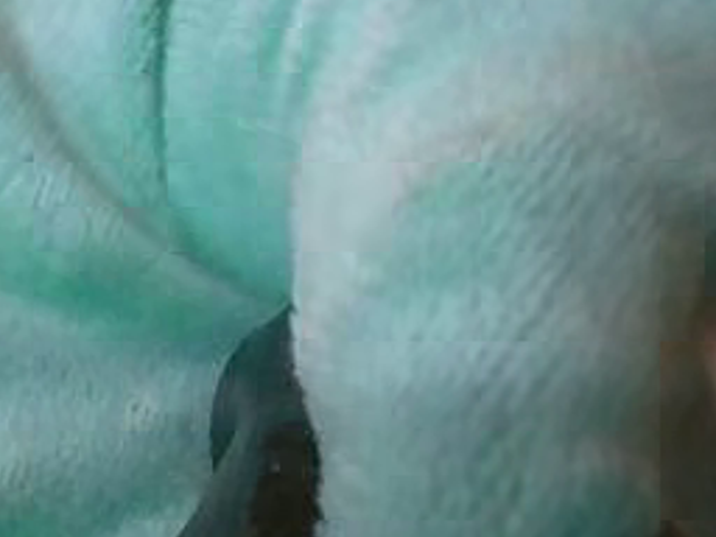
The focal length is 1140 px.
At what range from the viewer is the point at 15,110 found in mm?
109

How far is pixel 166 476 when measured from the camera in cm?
9.8

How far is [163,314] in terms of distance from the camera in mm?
105

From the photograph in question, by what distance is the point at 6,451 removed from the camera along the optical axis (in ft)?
0.315

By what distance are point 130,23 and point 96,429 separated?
3.9 centimetres

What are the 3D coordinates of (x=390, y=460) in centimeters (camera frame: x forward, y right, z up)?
(6.0, 0.2, -1.0)

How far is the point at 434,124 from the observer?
2.58 inches

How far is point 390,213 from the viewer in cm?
6.3

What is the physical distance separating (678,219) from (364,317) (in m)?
0.018

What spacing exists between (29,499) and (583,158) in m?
0.057

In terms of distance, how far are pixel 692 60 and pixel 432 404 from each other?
0.029 meters

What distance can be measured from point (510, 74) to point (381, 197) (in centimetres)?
1.1

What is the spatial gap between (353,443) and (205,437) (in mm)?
41

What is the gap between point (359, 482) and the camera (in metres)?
0.062

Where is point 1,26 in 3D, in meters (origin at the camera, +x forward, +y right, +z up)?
(0.114, -0.036, 0.025)

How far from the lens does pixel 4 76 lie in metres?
0.110

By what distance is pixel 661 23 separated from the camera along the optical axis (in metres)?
0.072

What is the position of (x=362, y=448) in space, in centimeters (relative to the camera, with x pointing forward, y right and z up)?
(6.2, 0.0, -1.0)
